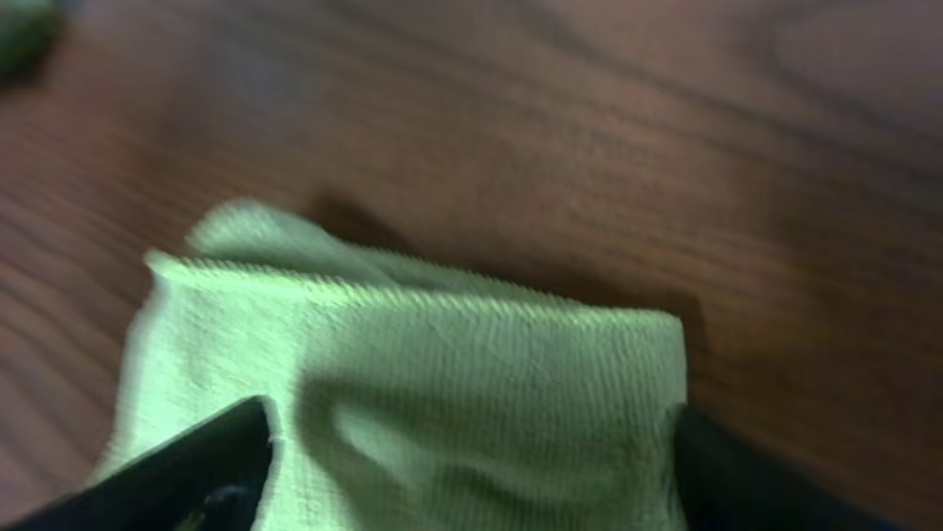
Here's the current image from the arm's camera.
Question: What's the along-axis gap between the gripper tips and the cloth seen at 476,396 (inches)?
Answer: Around 0.4 in

